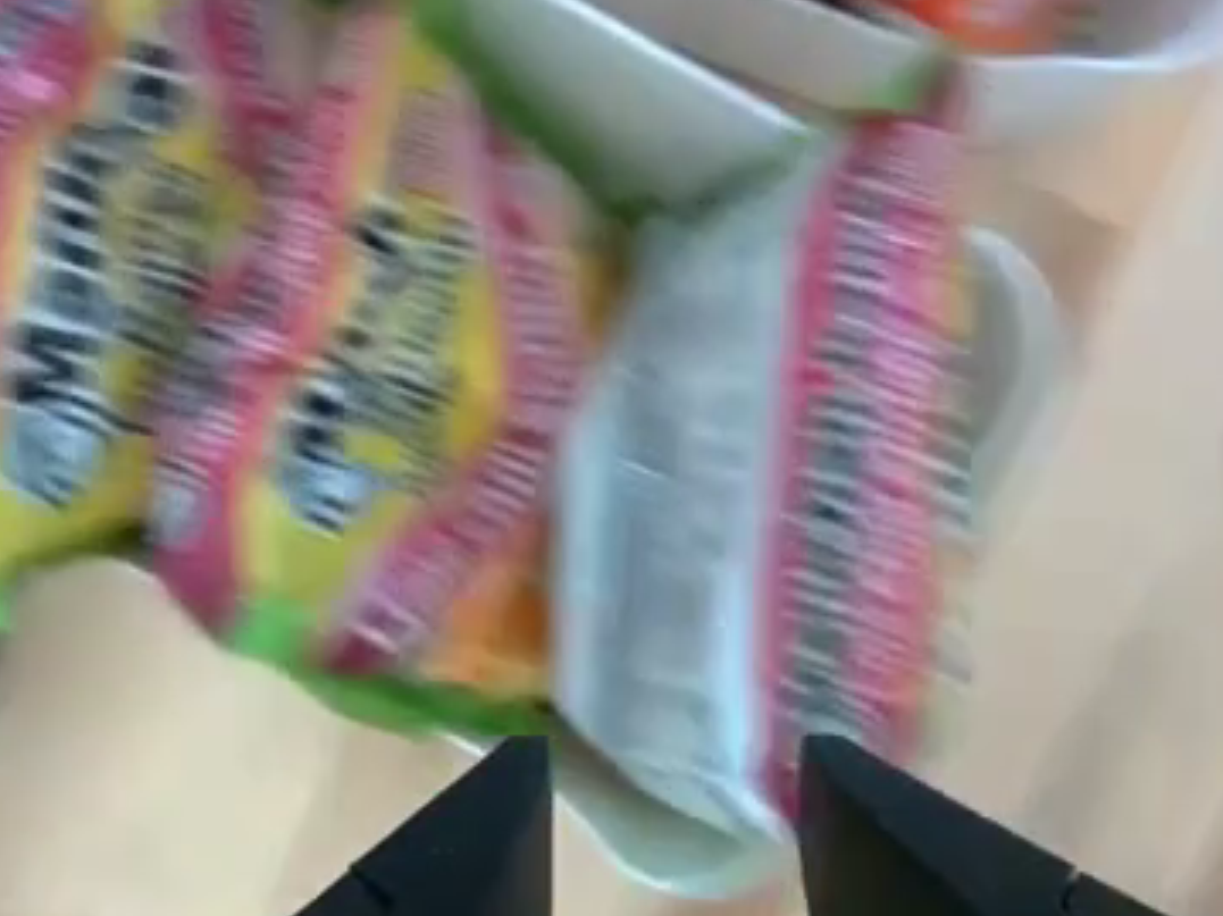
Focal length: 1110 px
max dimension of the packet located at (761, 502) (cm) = 12
